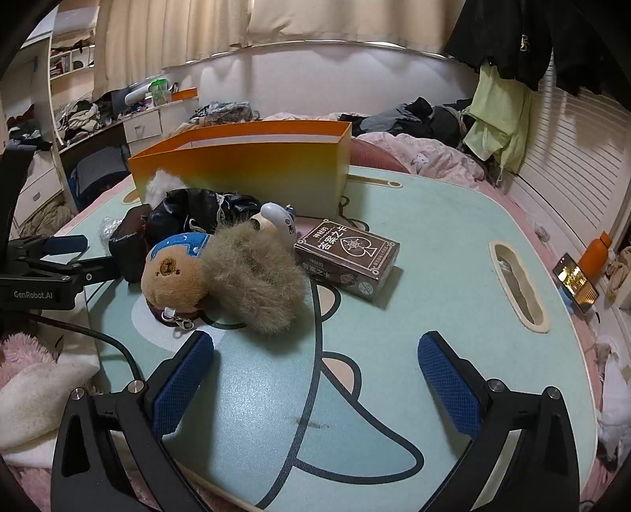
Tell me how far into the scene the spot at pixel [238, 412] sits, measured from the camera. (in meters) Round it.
0.09 m

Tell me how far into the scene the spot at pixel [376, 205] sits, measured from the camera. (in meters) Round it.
0.23 m

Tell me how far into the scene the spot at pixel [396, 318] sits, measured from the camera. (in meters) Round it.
0.13 m

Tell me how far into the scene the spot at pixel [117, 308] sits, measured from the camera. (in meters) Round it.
0.12 m

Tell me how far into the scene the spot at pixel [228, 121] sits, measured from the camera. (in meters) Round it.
1.29 m

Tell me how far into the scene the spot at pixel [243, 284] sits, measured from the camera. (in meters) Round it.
0.10 m

